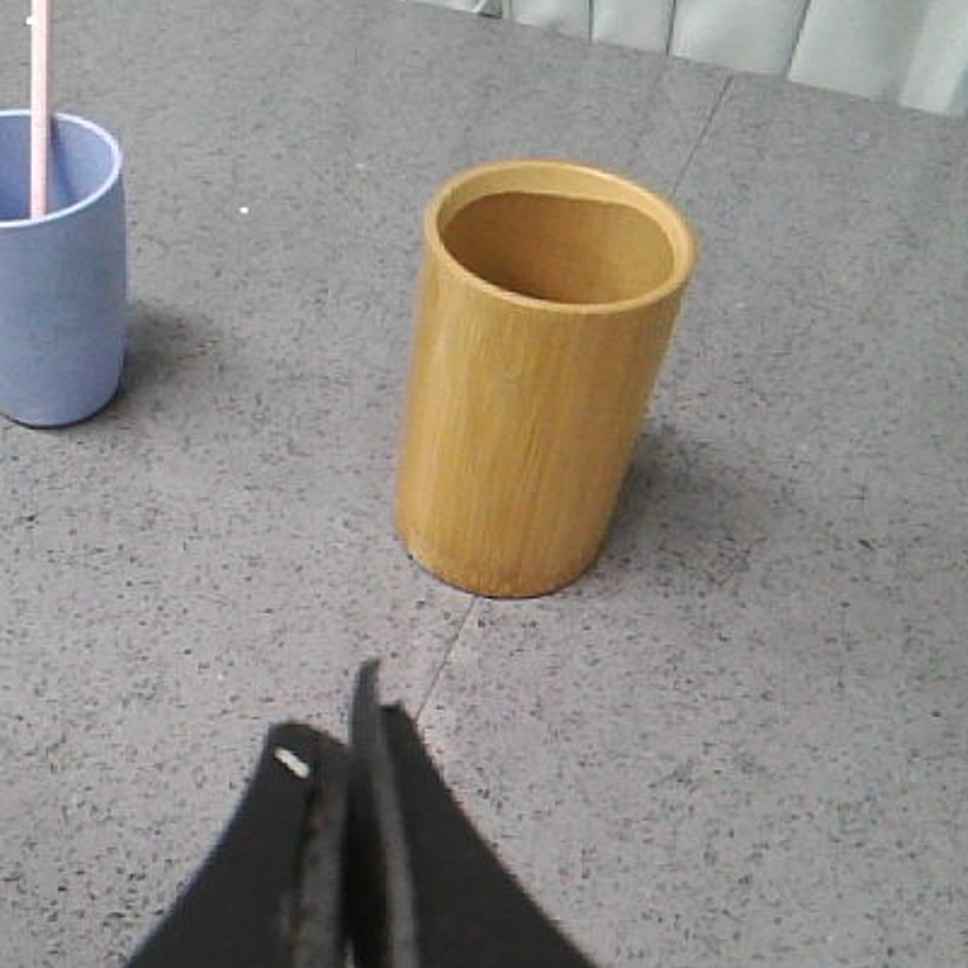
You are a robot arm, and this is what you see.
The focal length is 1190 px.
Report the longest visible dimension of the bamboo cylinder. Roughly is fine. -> Estimated 15cm.
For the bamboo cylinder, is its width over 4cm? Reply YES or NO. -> YES.
